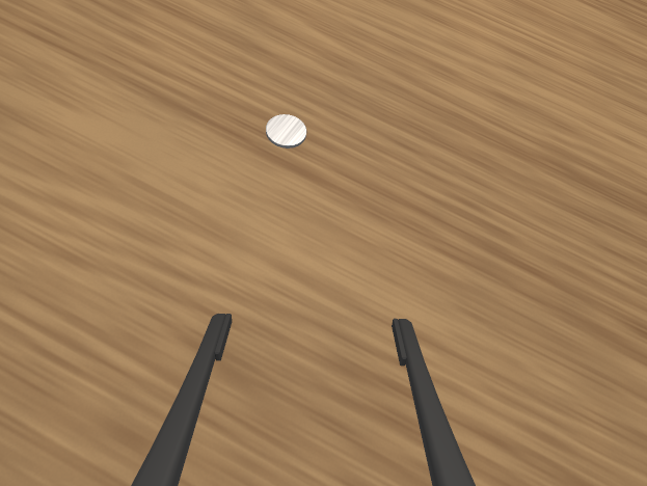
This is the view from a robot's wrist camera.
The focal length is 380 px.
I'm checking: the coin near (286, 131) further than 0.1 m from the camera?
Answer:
yes
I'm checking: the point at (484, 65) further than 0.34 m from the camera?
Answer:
no
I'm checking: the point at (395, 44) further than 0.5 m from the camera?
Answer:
no
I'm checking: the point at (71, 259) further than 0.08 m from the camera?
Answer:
yes
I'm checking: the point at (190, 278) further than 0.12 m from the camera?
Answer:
yes
